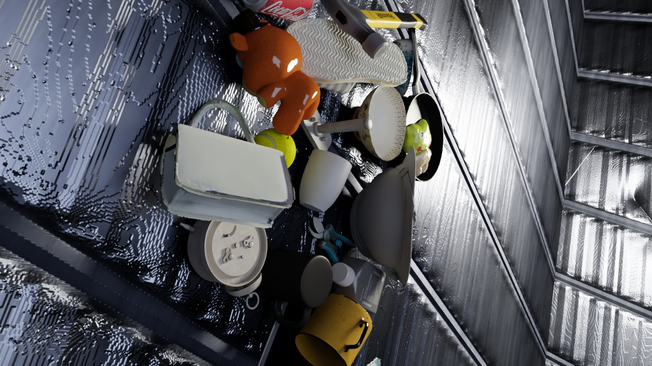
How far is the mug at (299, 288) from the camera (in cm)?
71.0
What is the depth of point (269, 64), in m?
0.608
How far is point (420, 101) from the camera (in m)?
1.031
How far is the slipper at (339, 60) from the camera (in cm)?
79.9
